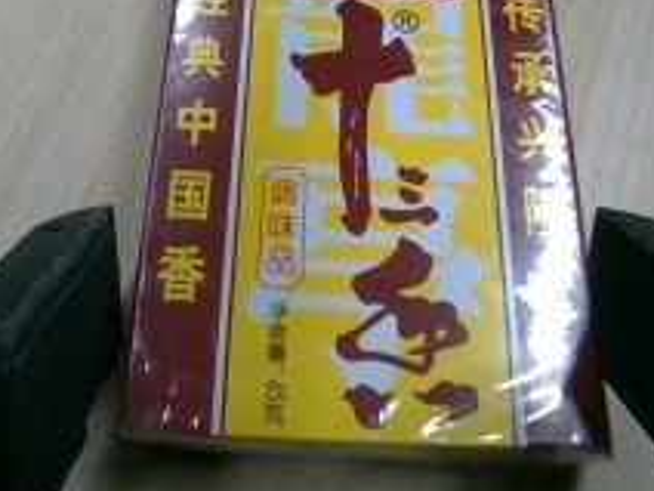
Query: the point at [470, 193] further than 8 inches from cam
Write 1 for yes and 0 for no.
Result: 0
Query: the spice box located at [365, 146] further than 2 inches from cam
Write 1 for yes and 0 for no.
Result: 1
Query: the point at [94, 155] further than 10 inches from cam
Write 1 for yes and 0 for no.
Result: 0
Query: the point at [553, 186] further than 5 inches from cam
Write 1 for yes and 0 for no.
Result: 0
